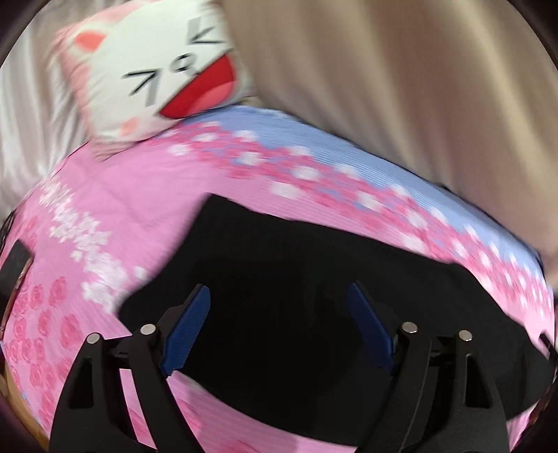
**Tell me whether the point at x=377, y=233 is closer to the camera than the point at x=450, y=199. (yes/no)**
yes

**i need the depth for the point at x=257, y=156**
Estimated at 32 centimeters.

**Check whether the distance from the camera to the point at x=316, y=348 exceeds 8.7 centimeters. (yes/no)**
yes

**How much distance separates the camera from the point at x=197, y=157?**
It's roughly 30 centimeters from the lens.

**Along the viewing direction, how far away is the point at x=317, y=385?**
13 centimeters, roughly.

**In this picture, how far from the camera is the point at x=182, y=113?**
Roughly 33 centimeters from the viewpoint.

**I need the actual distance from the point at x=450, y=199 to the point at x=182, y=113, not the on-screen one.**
56 centimeters or so.

